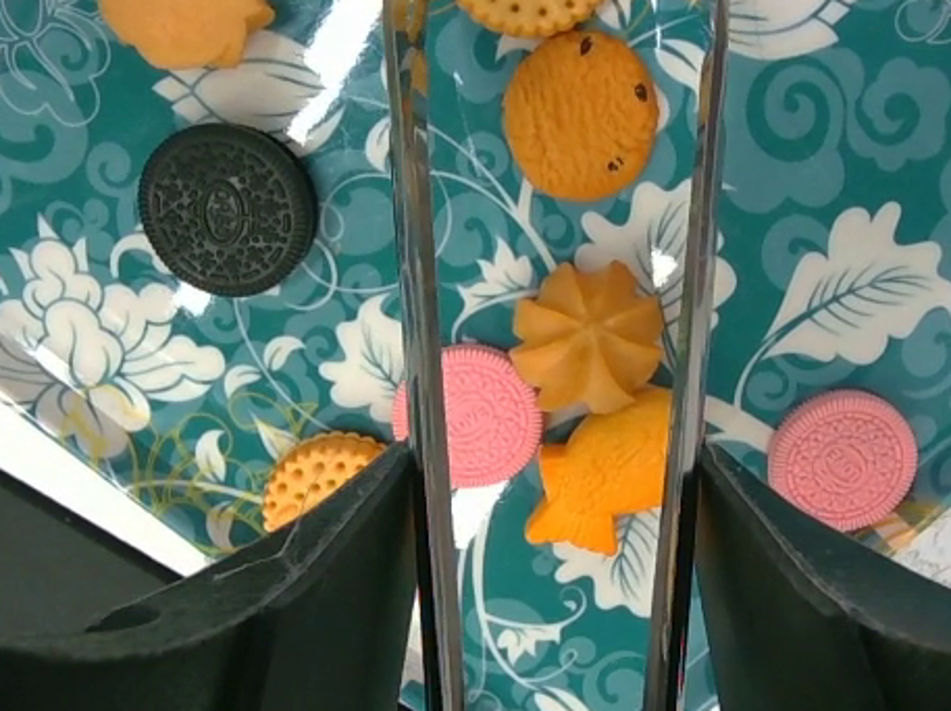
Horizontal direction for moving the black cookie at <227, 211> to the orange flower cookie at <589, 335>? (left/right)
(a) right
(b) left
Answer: a
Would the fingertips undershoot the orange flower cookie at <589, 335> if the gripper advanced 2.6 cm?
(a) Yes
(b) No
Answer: a
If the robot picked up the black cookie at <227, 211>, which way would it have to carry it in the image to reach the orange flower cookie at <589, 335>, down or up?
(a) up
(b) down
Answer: b
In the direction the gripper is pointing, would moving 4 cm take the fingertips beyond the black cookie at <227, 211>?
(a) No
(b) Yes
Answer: a
